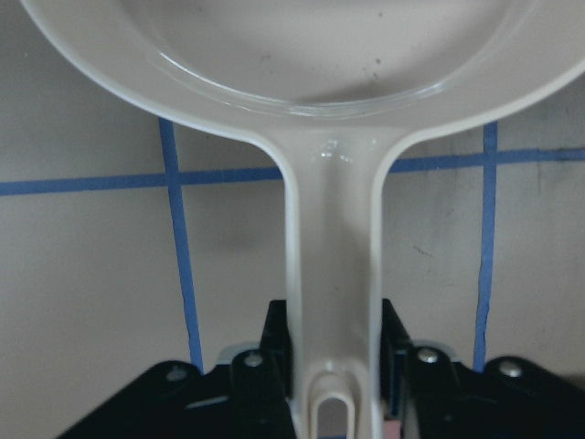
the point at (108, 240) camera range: 325 millimeters.
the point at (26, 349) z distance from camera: 344 millimeters.
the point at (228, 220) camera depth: 325 millimeters.
